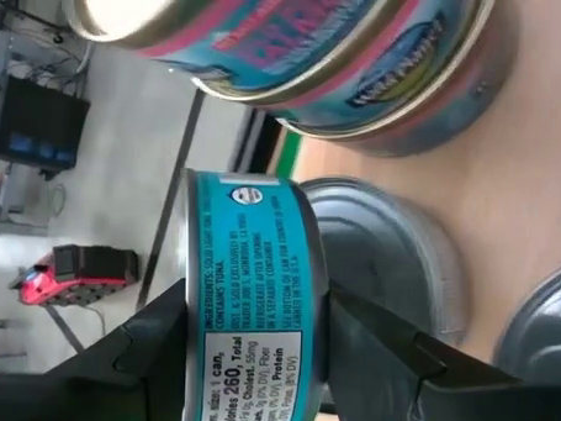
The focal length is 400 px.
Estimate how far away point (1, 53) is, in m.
2.354
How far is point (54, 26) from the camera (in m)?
2.720
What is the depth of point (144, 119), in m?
2.006
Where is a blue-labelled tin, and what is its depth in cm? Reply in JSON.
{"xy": [257, 269], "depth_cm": 9.0}
